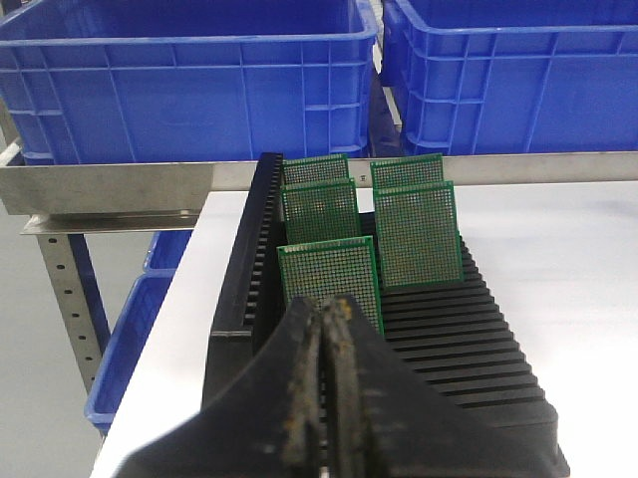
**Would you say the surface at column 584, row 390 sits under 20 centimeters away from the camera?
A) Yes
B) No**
B) No

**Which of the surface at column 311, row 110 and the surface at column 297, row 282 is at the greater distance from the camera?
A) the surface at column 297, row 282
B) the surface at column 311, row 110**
B) the surface at column 311, row 110

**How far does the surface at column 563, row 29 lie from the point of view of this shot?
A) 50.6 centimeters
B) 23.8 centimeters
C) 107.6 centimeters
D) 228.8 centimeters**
A) 50.6 centimeters

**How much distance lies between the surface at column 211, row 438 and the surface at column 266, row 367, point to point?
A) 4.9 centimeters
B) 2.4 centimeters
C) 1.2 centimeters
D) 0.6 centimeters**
B) 2.4 centimeters

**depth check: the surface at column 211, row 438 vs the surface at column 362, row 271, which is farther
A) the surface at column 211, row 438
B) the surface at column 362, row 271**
B) the surface at column 362, row 271

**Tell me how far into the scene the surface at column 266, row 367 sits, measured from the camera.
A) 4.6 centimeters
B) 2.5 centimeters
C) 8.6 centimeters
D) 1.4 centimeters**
C) 8.6 centimeters

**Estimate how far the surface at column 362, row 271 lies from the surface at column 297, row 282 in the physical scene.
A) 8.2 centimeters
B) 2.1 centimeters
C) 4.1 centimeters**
C) 4.1 centimeters

